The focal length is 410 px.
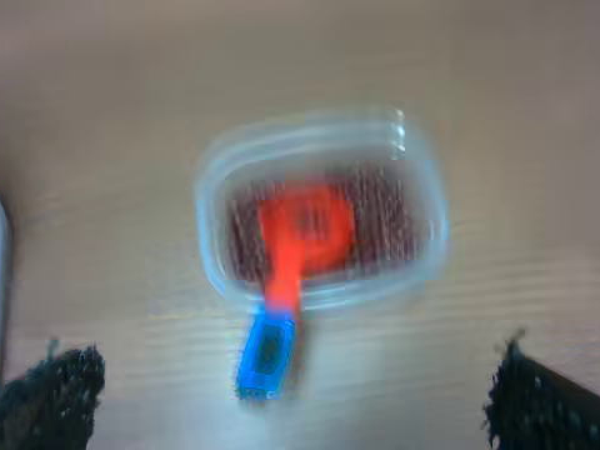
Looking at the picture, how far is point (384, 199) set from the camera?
1.007 ft

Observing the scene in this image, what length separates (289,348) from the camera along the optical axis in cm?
22.3

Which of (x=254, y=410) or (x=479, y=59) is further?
(x=479, y=59)

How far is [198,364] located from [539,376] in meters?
0.270

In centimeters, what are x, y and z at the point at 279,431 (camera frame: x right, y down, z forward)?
(-1.5, 14.7, 28.8)

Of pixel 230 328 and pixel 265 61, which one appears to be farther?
pixel 265 61

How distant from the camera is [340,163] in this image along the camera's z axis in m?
0.318

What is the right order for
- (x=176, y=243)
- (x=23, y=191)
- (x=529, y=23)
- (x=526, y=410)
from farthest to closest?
(x=529, y=23)
(x=23, y=191)
(x=176, y=243)
(x=526, y=410)

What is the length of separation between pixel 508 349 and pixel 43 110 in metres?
0.467

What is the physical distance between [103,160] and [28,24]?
0.687 feet

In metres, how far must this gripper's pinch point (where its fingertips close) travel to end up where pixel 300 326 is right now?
0.221

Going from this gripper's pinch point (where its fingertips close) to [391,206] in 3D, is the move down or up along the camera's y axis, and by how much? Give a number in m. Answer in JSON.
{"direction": "up", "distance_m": 0.048}

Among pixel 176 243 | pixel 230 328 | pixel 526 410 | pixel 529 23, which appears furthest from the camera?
pixel 529 23

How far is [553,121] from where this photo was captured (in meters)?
0.357

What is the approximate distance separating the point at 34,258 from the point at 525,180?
422mm

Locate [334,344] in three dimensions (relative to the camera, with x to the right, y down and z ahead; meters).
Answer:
(0.026, 0.090, 0.305)

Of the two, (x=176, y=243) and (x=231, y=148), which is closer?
(x=176, y=243)

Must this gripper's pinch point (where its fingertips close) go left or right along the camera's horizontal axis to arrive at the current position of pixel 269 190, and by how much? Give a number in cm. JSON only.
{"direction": "left", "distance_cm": 2.3}

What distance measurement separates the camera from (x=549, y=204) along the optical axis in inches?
13.03

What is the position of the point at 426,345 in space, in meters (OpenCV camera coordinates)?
(0.094, 0.089, 0.300)

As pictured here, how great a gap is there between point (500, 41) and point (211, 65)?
11.19 inches

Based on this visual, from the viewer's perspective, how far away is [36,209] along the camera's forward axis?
0.362m

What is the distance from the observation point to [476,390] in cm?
28.8

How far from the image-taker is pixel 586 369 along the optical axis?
0.288 m

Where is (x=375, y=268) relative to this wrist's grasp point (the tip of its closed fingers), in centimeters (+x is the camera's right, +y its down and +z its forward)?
(5.6, -0.3, 20.6)

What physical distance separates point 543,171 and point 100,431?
1.330ft

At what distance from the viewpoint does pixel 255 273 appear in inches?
11.57
